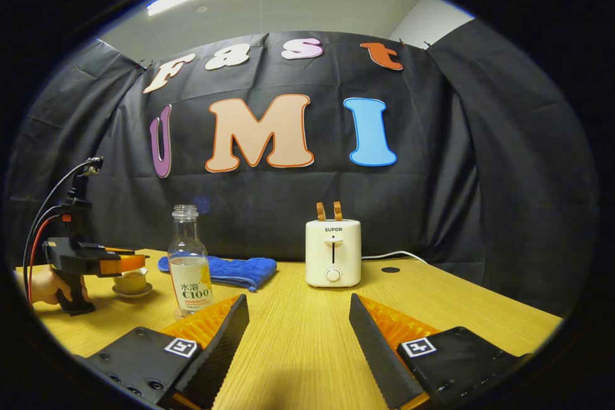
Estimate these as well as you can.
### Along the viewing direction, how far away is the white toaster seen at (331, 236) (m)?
0.412 metres.

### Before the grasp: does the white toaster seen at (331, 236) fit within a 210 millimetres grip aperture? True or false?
True.

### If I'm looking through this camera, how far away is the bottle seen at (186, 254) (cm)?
23.8 centimetres.

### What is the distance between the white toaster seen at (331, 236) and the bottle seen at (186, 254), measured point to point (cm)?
28.0 centimetres.

